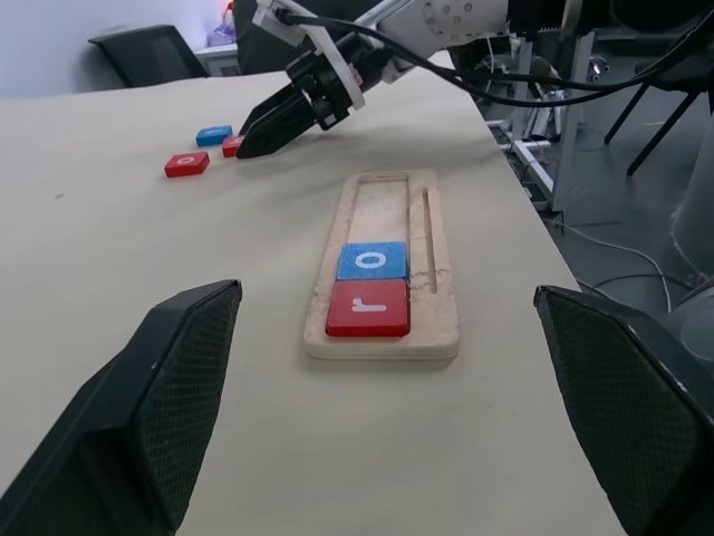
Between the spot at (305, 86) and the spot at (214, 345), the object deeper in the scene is the spot at (305, 86).
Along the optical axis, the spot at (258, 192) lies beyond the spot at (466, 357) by 14.3 centimetres.
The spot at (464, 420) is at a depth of 14.3 centimetres.
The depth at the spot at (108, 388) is 6.0 centimetres.
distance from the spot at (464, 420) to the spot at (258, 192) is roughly 22.3 centimetres
